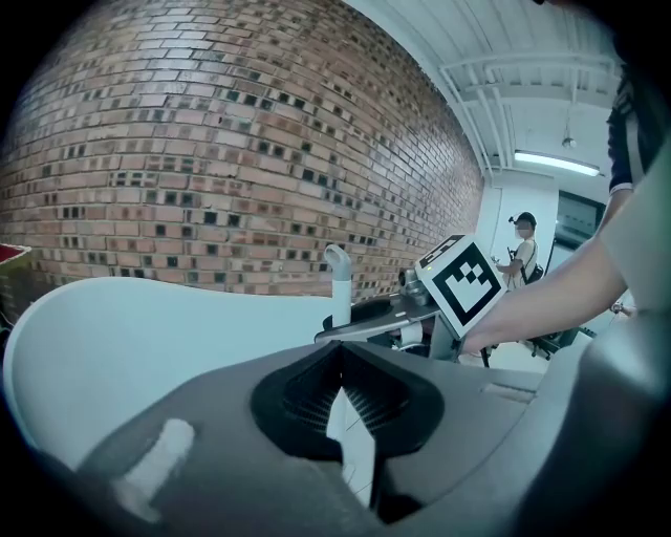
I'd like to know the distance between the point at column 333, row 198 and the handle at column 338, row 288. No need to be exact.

around 653 mm

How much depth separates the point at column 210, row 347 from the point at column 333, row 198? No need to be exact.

around 247 mm

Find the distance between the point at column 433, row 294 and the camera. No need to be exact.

around 120 mm

